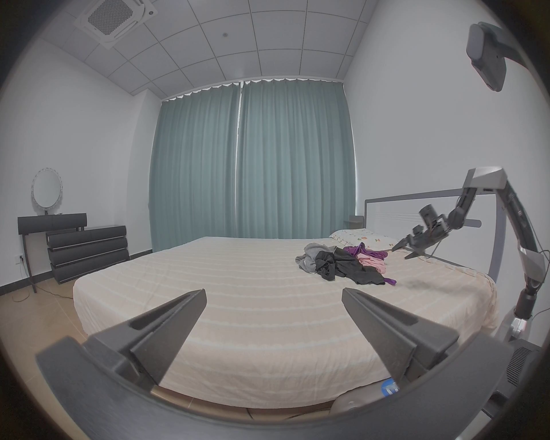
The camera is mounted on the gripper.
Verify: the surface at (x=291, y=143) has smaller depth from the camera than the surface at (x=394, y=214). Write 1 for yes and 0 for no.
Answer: 0
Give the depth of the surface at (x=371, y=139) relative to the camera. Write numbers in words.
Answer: One hundred forty-one centimetres.
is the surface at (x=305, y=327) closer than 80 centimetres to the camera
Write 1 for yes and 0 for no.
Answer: 1
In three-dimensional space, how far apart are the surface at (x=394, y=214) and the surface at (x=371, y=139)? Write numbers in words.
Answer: Ninety-five centimetres.
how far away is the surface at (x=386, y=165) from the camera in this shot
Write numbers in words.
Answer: One hundred twenty-two centimetres.
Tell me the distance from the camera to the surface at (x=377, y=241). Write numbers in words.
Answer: One hundred three centimetres.
